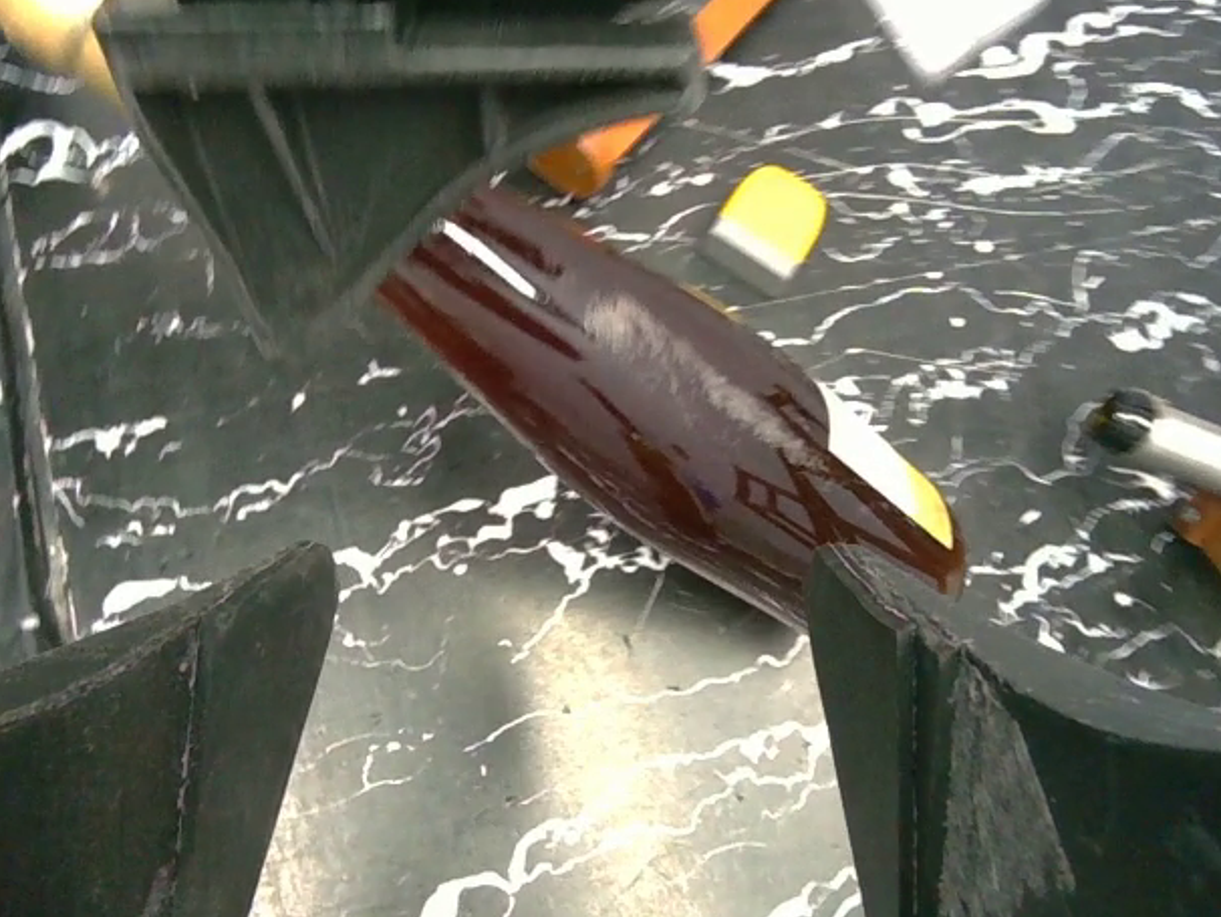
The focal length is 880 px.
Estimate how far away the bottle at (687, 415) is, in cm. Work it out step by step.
Real span: about 6.2 cm
Endpoints: (612, 516), (751, 331)
Span in pixels = sqrt((751 - 612)^2 + (516 - 331)^2) = 231 px
Distance from the camera = focal length * real span / span in pixels = 880 * 6.2 / 231 = 23.6 cm
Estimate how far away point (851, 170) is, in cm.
44.9
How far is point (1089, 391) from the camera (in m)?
0.442
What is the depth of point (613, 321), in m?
0.216
